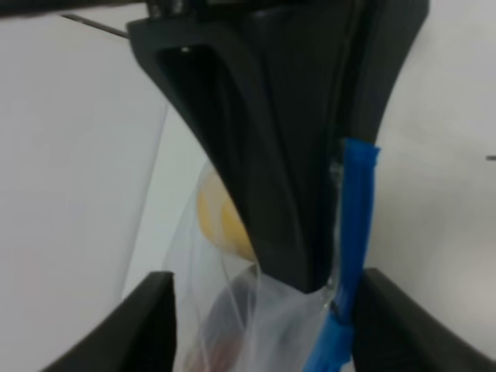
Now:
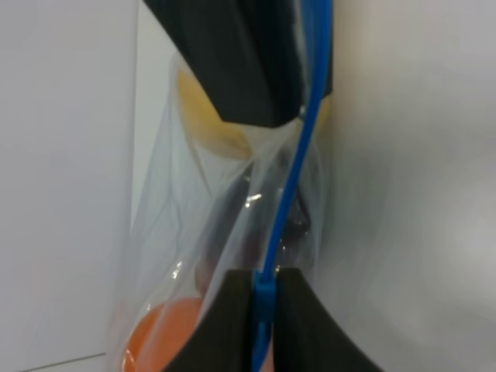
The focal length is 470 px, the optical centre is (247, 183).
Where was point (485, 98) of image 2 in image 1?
[453, 248]
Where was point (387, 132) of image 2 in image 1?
[370, 259]
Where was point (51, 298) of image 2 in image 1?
[34, 355]
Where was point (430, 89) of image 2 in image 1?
[409, 230]
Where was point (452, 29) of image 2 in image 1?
[430, 185]
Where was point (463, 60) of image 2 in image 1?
[438, 213]
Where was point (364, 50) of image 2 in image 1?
hidden
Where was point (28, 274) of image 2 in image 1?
[16, 328]
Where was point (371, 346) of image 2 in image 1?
out of view
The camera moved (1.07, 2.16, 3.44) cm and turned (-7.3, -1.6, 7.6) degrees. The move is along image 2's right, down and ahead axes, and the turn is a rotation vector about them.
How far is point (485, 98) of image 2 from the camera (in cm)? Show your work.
Same point in image 1: (453, 248)
Lens distortion: small
With the camera's turn undone = (453, 248) rotated by (7.3, 1.6, -7.6) degrees = (470, 160)
Shift in y = 160 - 98 = 62 px
Pixels from centre = 160 - 183 = -23 px
Depth = (focal length · move down - pixels from centre · move ahead) / shift = (470 · 2.16 - (-23) · 3.44) / 62 = (1015.2 - (-79.12)) / 62 = 1094.32 / 62 = 17.7 cm
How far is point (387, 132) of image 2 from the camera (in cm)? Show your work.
Same point in image 1: (370, 259)
Lens distortion: small
With the camera's turn undone = (370, 259) rotated by (7.3, 1.6, -7.6) degrees = (388, 181)
Shift in y = 181 - 132 = 49 px
Pixels from centre = 181 - 183 = -2 px
Depth = (focal length · move down - pixels from centre · move ahead) / shift = (470 · 2.16 - (-2) · 3.44) / 49 = (1015.2 - (-6.88)) / 49 = 1022.08 / 49 = 20.9 cm
